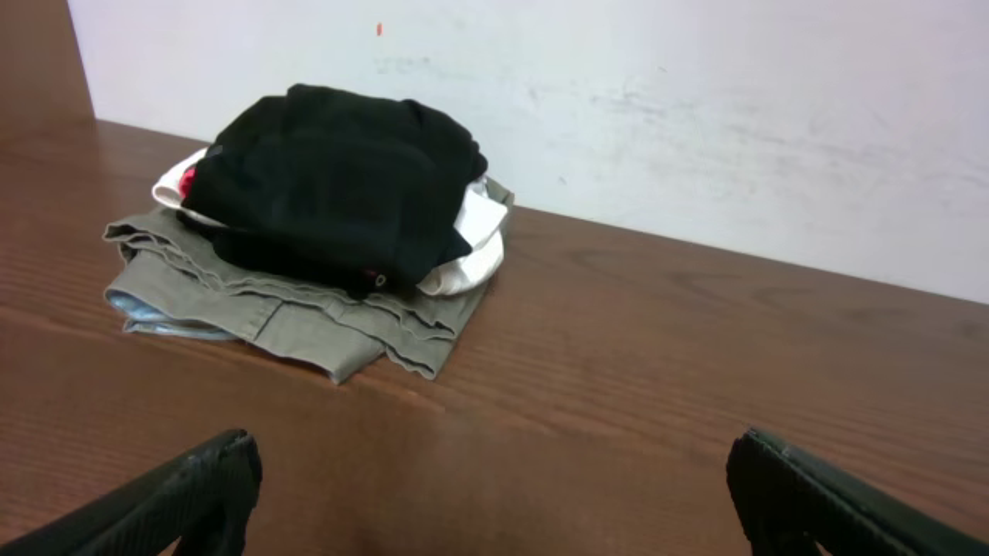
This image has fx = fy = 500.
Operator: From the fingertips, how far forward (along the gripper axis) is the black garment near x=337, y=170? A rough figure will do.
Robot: Close to 0.28 m.
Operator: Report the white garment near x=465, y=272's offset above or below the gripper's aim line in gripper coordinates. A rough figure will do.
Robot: Shift 0.09 m down.
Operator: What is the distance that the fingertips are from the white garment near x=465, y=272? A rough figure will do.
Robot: Close to 0.29 m.
